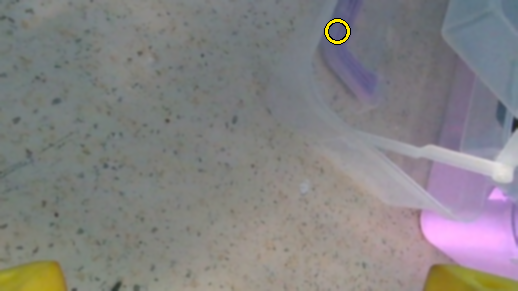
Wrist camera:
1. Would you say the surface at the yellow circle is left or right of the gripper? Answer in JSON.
{"result": "right"}
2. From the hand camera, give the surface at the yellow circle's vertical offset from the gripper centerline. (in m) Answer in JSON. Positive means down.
{"down_m": -0.031}
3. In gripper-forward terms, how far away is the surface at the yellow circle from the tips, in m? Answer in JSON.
{"result_m": 0.207}
